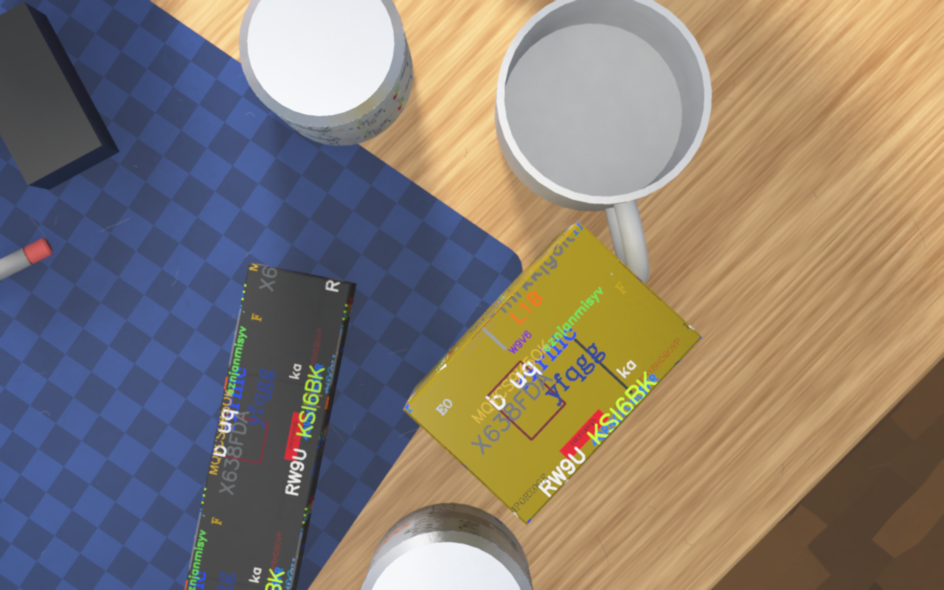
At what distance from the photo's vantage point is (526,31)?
816 millimetres

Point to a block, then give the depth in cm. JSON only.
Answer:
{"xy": [46, 104], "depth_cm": 86.4}

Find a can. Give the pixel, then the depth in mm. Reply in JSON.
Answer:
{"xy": [328, 65], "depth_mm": 786}

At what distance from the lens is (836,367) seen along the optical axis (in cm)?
90.9

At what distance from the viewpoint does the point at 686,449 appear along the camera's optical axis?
910 millimetres

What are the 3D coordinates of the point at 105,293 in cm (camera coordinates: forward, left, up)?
(90.9, 16.8, 0.1)

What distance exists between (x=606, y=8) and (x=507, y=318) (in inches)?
6.92

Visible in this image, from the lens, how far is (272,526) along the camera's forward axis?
34.19 inches

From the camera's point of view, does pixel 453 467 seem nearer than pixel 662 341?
No

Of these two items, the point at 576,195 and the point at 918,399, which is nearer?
the point at 576,195

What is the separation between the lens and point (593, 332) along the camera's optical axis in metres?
0.744

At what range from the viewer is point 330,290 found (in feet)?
2.847

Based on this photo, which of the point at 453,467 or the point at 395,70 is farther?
the point at 453,467

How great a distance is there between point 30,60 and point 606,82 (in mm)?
256

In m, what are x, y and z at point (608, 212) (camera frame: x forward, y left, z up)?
(0.884, -0.060, 0.037)

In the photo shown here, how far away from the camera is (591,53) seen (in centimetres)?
90.4

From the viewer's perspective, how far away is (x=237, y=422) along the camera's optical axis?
868mm

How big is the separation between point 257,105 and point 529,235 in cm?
13.8

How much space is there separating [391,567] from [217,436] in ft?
0.377
